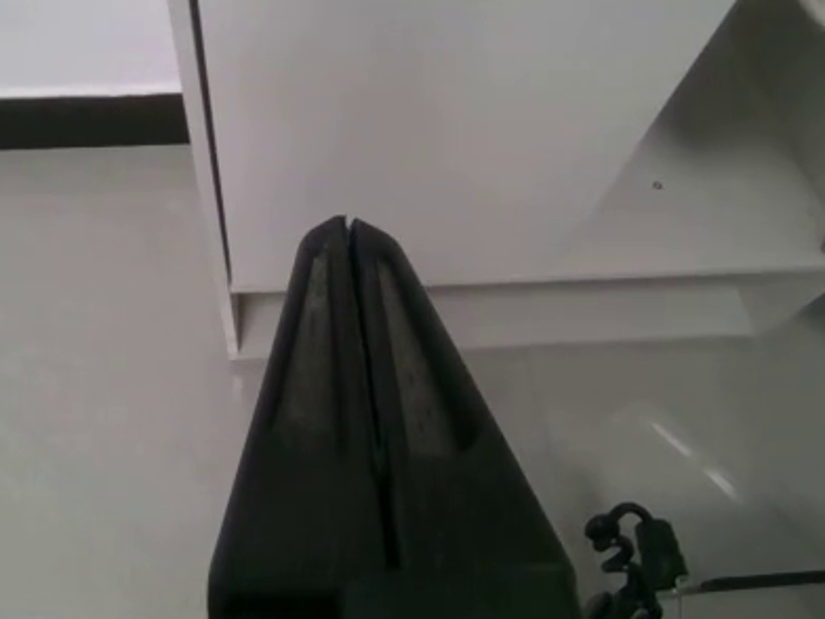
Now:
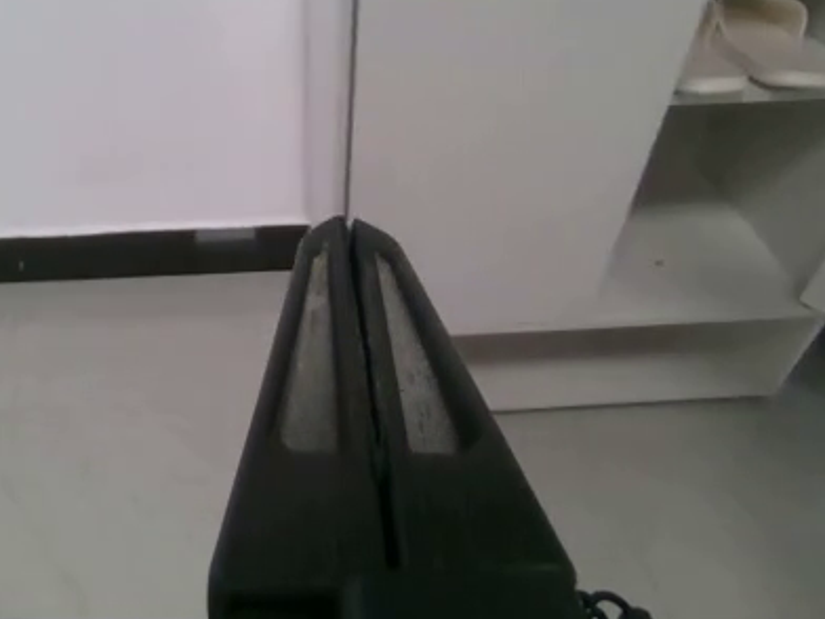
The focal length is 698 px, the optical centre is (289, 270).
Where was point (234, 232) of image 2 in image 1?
[129, 103]
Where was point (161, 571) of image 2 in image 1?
[15, 545]
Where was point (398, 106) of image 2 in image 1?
[267, 18]
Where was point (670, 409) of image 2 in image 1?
[641, 353]
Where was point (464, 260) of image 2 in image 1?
[385, 213]
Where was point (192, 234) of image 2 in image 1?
[75, 104]
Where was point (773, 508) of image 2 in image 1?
[736, 485]
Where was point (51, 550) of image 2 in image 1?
out of view
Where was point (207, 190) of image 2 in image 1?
[85, 50]
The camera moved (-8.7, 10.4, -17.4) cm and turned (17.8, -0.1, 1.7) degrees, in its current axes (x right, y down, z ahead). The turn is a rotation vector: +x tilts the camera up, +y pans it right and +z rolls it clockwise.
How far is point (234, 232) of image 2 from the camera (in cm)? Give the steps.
Match in image 1: (129, 103)
Lens distortion: small
With the camera's turn undone = (129, 103) rotated by (-17.8, 0.1, -1.7) degrees = (132, 328)
Parallax in x = 132 − 234 = -102 px
Pixels from centre = 132 − 289 = -157 px
Depth = (focal length × move right − pixels from centre × move ahead) / parallax = (698 × (-8.7) − (-157) × (-17.4)) / (-102) = (-6072.6 − 2731.8) / (-102) = -8804.4 / (-102) = 86.3 cm
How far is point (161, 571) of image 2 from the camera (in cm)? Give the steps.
Match in image 1: (15, 545)
Lens distortion: small
With the camera's turn undone = (15, 545) rotated by (-17.8, 0.1, -1.7) degrees = (-26, 852)
Parallax in y = 852 − 571 = 281 px
Pixels from centre = 852 − 270 = 582 px
Depth = (focal length × move down − pixels from centre × move ahead) / parallax = (698 × 10.4 − 582 × (-17.4)) / 281 = (7259.2 − (-10126.8)) / 281 = 17386 / 281 = 61.9 cm
